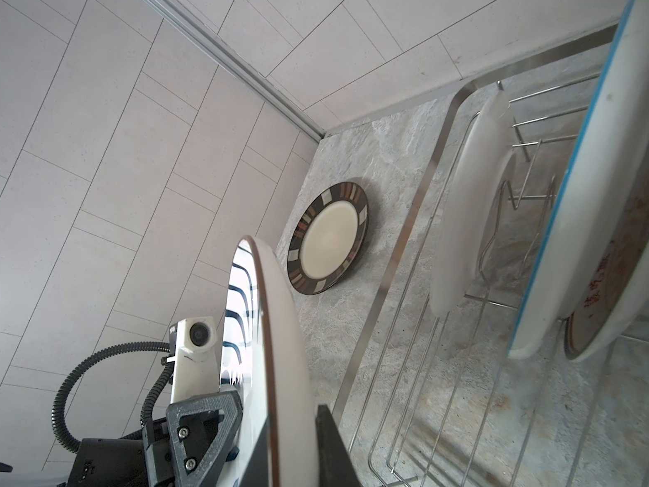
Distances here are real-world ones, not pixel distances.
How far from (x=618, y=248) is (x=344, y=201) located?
1.421ft

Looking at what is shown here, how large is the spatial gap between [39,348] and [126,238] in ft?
0.920

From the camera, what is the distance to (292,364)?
0.243 ft

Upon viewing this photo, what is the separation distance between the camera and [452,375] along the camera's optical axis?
0.317 meters

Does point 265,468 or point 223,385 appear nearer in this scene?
point 265,468

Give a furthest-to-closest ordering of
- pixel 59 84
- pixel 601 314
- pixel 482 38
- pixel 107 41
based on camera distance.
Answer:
pixel 107 41, pixel 59 84, pixel 482 38, pixel 601 314

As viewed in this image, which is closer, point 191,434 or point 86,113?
point 191,434

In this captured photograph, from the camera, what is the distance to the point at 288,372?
0.237 ft

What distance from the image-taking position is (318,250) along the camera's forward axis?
1.886ft

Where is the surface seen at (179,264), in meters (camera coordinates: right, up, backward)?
(-0.368, -0.050, -0.661)

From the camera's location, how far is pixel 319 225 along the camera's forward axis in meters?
0.603

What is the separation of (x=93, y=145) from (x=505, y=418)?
791mm

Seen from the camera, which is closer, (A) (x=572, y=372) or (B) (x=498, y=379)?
(A) (x=572, y=372)

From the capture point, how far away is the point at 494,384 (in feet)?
0.929

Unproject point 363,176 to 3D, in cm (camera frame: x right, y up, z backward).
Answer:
(7.2, 12.1, -58.1)

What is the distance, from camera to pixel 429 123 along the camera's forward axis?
50.6cm

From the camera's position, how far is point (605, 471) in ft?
0.725

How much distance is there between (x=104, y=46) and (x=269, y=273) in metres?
0.736

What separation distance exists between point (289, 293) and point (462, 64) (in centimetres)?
54.5

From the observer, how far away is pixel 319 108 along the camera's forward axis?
29.31 inches

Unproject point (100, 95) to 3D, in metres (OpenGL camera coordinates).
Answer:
(-0.469, 0.289, -0.550)

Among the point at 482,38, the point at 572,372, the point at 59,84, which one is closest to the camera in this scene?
the point at 572,372

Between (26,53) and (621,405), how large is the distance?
93.3cm
